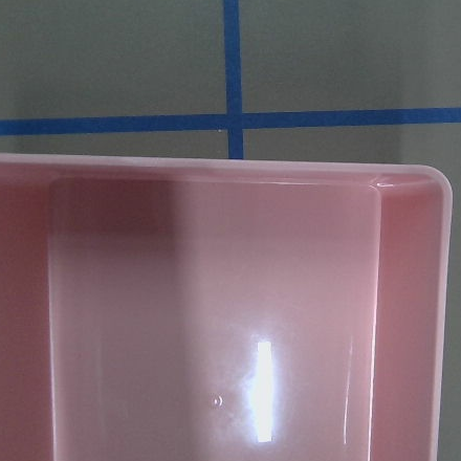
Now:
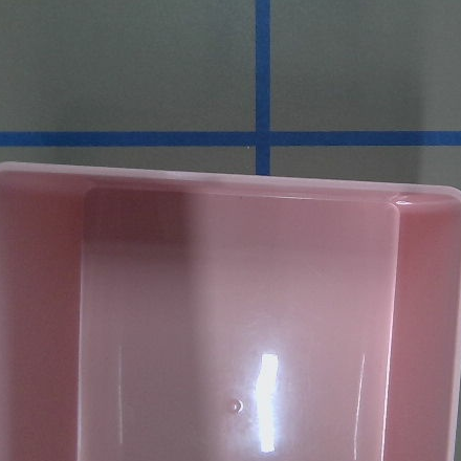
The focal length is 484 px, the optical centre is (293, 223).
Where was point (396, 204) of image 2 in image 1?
[377, 187]
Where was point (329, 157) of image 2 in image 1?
[306, 139]
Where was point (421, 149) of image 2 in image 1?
[401, 128]
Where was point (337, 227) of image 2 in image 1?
[316, 213]
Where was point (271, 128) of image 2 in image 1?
[244, 110]
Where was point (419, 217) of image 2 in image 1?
[400, 199]
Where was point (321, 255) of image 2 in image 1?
[300, 242]
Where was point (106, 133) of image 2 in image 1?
[69, 120]
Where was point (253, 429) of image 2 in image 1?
[234, 423]
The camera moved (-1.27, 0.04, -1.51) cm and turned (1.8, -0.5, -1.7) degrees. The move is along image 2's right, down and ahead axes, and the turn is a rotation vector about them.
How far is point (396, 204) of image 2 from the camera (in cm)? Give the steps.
Same point in image 1: (377, 187)
Lens distortion: small
Without the rotation = (377, 187) rotated by (-1.8, 0.5, 1.7) degrees = (382, 205)
Shift in x = 382 − 396 = -14 px
Pixels from centre = 382 − 293 = 89 px
Depth = (focal length × move right − pixels from centre × move ahead) / shift = (484 × (-1.27) − 89 × (-1.51)) / (-14) = (-614.68 − (-134.39)) / (-14) = -480.29 / (-14) = 34.3 cm
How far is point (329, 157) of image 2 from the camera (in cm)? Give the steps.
Same point in image 1: (306, 139)
Lens distortion: small
Without the rotation = (306, 139) rotated by (-1.8, 0.5, 1.7) degrees = (312, 155)
Shift in x = 312 − 329 = -17 px
Pixels from centre = 312 − 293 = 19 px
Depth = (focal length × move right − pixels from centre × move ahead) / shift = (484 × (-1.27) − 19 × (-1.51)) / (-17) = (-614.68 − (-28.69)) / (-17) = -585.99 / (-17) = 34.5 cm
